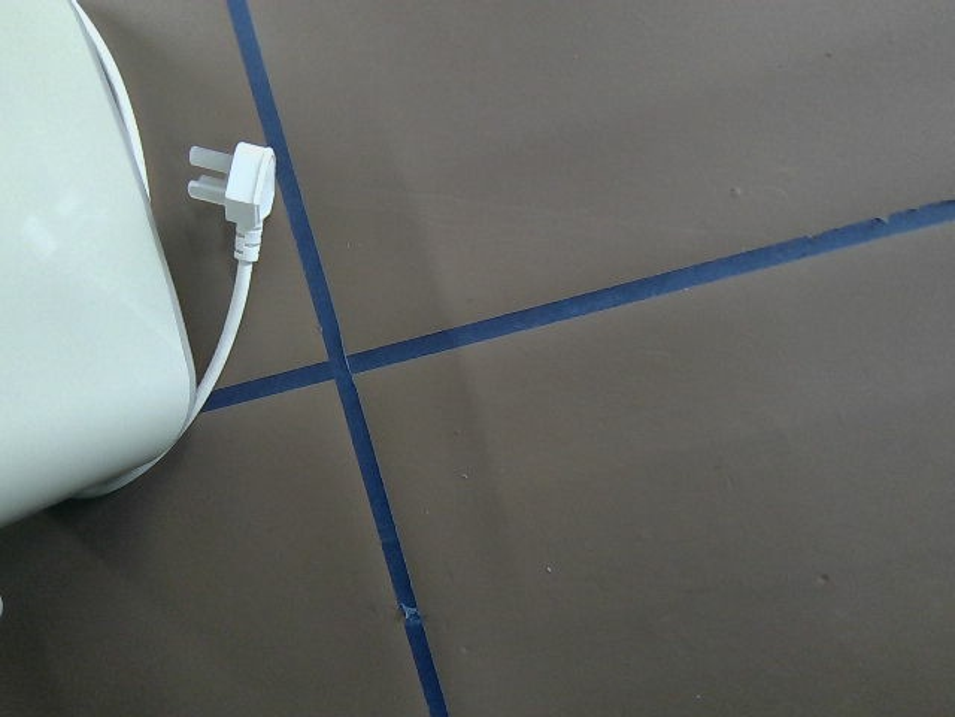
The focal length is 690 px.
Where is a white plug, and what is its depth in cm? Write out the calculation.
Location: (243, 190)
Edges: (205, 200), (272, 203)
Size in pixels = sqrt((272 - 205)^2 + (203 - 200)^2) = 67 px
True size: about 3.0 cm
Distance from the camera = focal length * true size / size in pixels = 690 * 3.0 / 67 = 30.9 cm
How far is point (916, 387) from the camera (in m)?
0.323
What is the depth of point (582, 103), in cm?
32.6
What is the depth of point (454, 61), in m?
0.331
